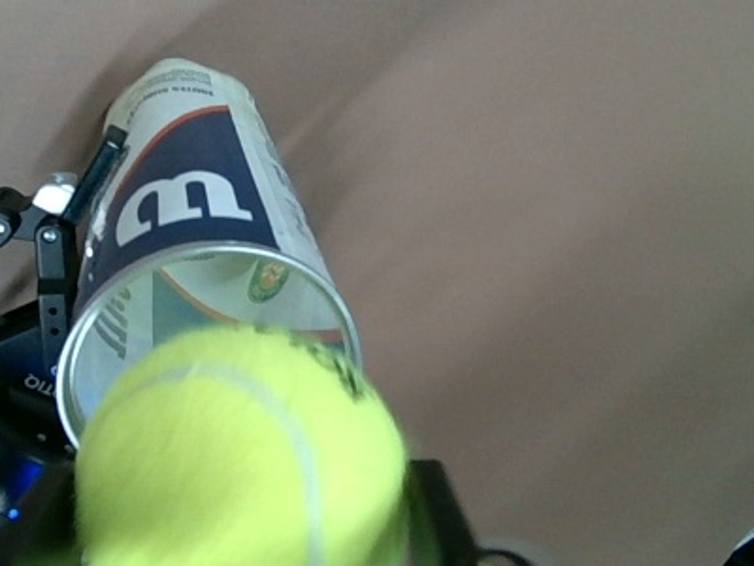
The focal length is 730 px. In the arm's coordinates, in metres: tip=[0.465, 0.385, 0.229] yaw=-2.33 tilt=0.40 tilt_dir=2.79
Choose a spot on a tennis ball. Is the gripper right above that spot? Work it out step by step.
Tennis ball: pixel (236, 499)
Where the gripper would land: (244, 487)
Error right in the image ≈ -0.004 m
Error up in the image ≈ 0.026 m
Image right, in the arm's axes = (cos(yaw), sin(yaw)) = (cos(-2.33), sin(-2.33)) = (-0.688, -0.725)
Image up, in the arm's axes = (-sin(yaw), cos(yaw)) = (0.725, -0.688)
Move = error right × image right + error up × image up = -0.004 × (-0.688, -0.725) + 0.026 × (0.725, -0.688) = (0.022, -0.015) m
Goal = tip + move = (0.465, 0.385) + (0.022, -0.015) = (0.487, 0.370) m
Distance to move = √(0.022² + (-0.015)²) = 0.027 m
Lined up (within 0.02 m)? 0.027 ≥ 0.02, so no
